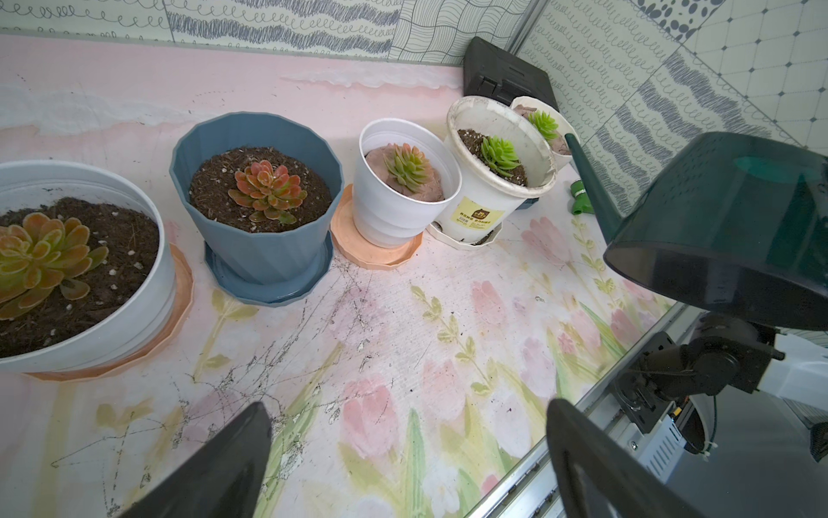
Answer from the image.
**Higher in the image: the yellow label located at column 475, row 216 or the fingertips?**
The yellow label located at column 475, row 216

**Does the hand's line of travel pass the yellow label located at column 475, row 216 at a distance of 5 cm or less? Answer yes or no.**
No

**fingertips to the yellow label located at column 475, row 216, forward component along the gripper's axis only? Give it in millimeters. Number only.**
322

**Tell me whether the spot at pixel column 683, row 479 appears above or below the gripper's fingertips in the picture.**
Below

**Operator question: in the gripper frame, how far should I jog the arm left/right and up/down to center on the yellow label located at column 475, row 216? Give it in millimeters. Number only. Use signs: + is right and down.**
[93, 53]

